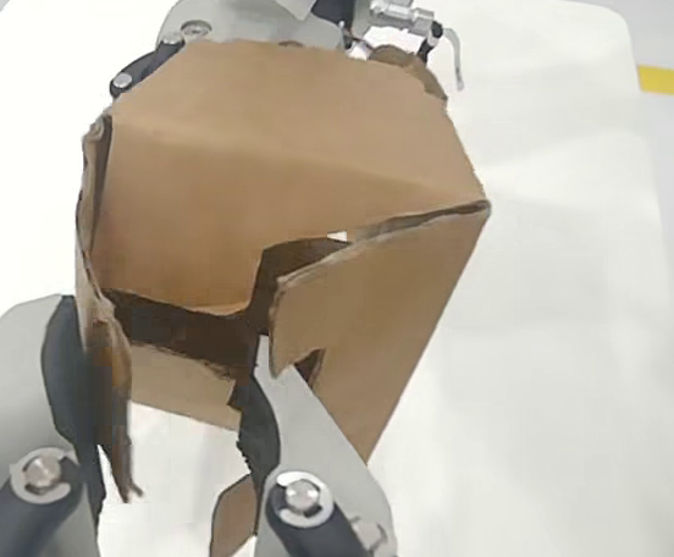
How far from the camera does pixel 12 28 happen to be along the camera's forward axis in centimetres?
55.2

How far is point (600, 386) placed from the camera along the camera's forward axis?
378 mm

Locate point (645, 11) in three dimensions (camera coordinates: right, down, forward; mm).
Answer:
(780, -682, 1801)

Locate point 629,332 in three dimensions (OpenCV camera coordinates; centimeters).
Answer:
(17.4, 3.5, 40.4)

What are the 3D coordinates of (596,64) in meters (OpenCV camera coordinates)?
(0.210, -0.176, 0.571)

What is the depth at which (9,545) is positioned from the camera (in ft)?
0.221

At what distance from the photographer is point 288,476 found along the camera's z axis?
0.300ft

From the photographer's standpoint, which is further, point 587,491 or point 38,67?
point 38,67

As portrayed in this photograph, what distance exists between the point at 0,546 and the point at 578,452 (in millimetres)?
337

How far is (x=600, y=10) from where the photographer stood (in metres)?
0.625

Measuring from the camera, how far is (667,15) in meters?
1.792

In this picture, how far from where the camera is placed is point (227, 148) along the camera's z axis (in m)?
0.117

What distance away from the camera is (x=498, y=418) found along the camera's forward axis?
1.170 ft

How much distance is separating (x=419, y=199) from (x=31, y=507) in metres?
0.092

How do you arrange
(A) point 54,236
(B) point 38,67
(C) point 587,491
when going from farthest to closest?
(B) point 38,67 > (A) point 54,236 > (C) point 587,491

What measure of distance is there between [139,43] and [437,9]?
27.6 cm

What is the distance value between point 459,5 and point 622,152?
0.212 m

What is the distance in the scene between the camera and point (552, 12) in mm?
615

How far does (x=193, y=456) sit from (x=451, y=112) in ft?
1.129

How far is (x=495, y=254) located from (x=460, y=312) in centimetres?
5.5

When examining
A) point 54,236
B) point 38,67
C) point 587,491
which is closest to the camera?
point 587,491
